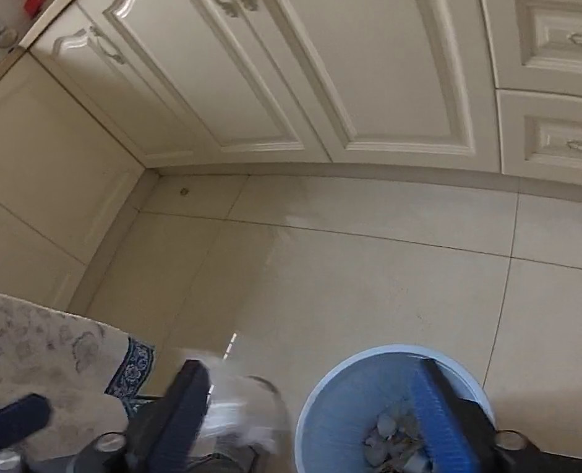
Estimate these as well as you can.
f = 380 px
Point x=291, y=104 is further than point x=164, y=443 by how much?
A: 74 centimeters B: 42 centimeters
A
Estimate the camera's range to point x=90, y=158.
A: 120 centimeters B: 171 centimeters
A
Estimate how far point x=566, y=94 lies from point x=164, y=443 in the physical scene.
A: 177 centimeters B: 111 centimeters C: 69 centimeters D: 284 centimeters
C
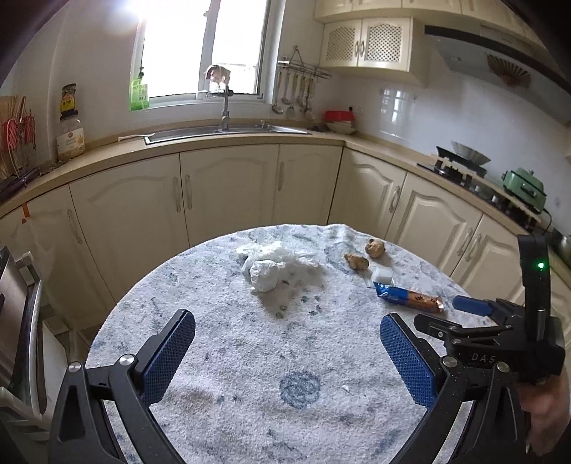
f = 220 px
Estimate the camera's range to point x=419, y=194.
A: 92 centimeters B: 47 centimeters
A
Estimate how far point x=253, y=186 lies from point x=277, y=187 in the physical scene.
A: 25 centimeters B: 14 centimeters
B
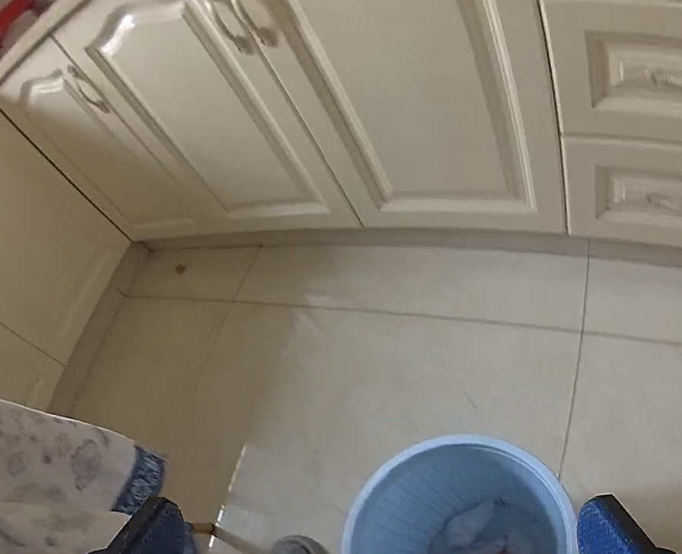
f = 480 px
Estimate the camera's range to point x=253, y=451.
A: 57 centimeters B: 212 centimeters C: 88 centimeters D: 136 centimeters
C
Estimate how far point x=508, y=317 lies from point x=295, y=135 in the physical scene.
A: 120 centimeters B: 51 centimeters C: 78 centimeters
B
